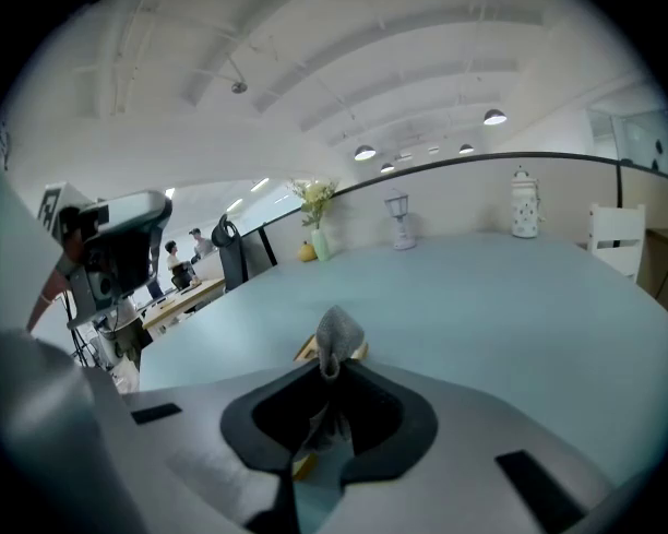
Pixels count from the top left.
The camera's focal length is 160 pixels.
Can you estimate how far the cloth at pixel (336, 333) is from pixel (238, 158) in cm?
Straight-line distance, pixel (238, 158) to the cloth at pixel (336, 333): 334.5cm.
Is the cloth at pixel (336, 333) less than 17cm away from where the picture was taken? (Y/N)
Y
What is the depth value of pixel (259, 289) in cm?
In this image, the depth of pixel (259, 289) is roughly 55.7cm.
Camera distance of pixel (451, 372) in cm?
Relative to the camera, pixel (451, 372) sits at a depth of 11.6cm.
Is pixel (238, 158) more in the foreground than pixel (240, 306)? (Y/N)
N
